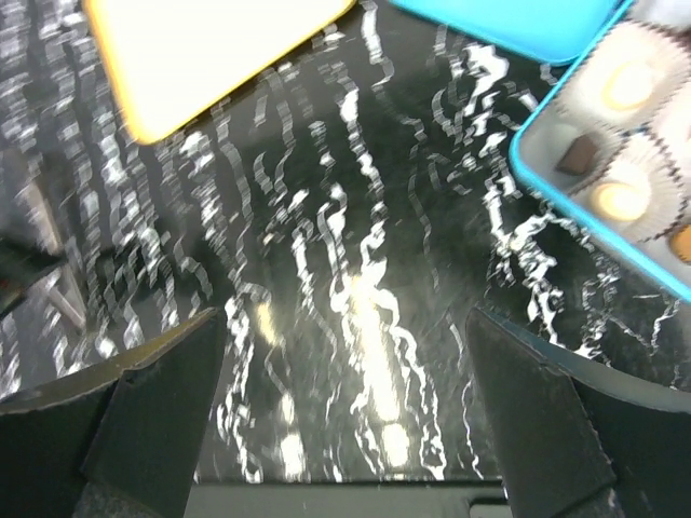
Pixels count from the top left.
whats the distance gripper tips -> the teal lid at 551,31 about 12.3 in
